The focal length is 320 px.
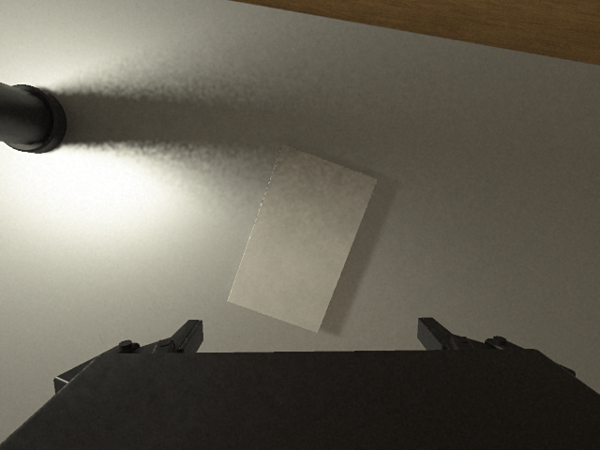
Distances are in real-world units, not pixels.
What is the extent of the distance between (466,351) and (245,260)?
0.377m

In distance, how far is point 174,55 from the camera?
43.9 cm

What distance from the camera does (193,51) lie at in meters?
0.438

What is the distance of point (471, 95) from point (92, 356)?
67.6 cm

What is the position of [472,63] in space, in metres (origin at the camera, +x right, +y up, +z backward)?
(0.236, 0.221, -0.436)

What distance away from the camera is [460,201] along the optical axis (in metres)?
0.458

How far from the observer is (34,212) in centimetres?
46.6

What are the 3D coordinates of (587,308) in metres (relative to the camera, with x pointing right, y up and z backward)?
(0.426, -0.125, -0.474)

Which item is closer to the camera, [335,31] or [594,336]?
[335,31]

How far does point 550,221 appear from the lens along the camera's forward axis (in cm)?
46.0

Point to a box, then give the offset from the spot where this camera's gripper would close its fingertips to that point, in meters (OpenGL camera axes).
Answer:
[301, 238], offset (-0.003, 0.031, -0.288)

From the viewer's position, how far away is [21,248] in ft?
1.550

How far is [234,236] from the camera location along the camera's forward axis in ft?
1.532

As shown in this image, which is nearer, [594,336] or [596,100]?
[596,100]

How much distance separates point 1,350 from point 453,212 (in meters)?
0.712

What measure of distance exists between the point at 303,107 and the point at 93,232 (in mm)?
355

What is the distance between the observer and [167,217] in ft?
1.524
